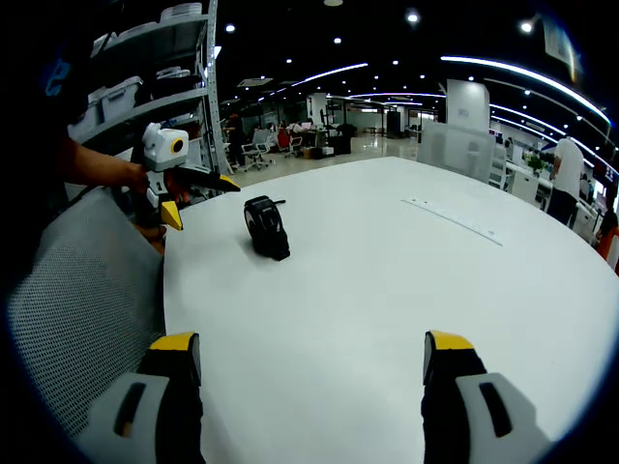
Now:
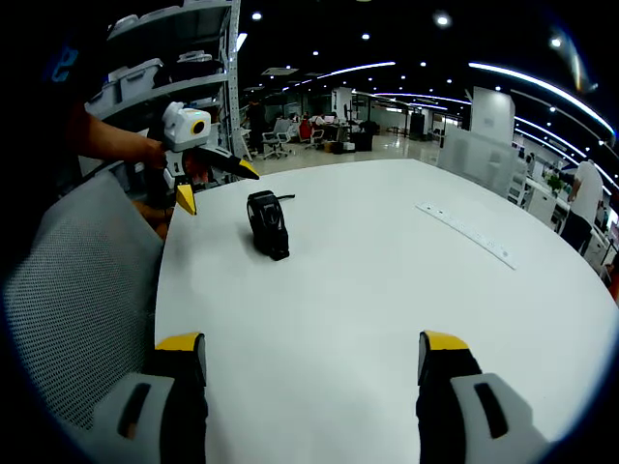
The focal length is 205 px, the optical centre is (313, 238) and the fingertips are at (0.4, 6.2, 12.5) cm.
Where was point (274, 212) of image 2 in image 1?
[272, 214]
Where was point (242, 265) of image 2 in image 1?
[243, 268]
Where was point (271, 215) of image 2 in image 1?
[270, 217]
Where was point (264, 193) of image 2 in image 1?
[261, 198]
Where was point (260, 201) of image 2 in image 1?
[258, 206]
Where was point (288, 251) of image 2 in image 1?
[288, 251]
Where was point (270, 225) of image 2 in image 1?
[269, 227]
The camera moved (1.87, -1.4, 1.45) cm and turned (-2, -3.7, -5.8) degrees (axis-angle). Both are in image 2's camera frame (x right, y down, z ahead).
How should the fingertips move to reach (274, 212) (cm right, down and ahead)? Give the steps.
Match in image 1: (272, 214)
Lens distortion: small
Without the rotation = (272, 214) rotated by (2, 3.7, 5.8) degrees = (288, 204)
Parallax in x = 288 - 274 = 14 px
Pixels from centre = 288 - 313 = -25 px
Depth = (focal length × move right - pixels from centre × move ahead) / parallax = (205 × 1.87 - (-25) × 1.45) / 14 = (383.35 - (-36.25)) / 14 = 419.6 / 14 = 30.0 cm
Right of the camera ≈ -5.9 cm
Down from the camera ≈ -3.9 cm
From the fingertips = (right, down, depth) - fingertips = (-5.9, -3.9, 30.0) - (0.4, 6.2, 12.5) = (-6.3, -10.1, 17.5) cm
Between the fingers? no
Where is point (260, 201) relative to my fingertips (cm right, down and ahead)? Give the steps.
Match in image 1: (258, 206)
Lens distortion: small
Without the rotation = (258, 206) rotated by (2, 3.7, 5.8) degrees = (275, 194)
Parallax in x = 275 - 260 = 15 px
Pixels from centre = 275 - 313 = -38 px
Depth = (focal length × move right - pixels from centre × move ahead) / parallax = (205 × 1.87 - (-38) × 1.45) / 15 = (383.35 - (-55.1)) / 15 = 438.45 / 15 = 29.2 cm
Right of the camera ≈ -7.8 cm
Down from the camera ≈ -5.4 cm
From the fingertips = (right, down, depth) - fingertips = (-7.8, -5.4, 29.2) - (0.4, 6.2, 12.5) = (-8.2, -11.6, 16.7) cm
Between the fingers? no
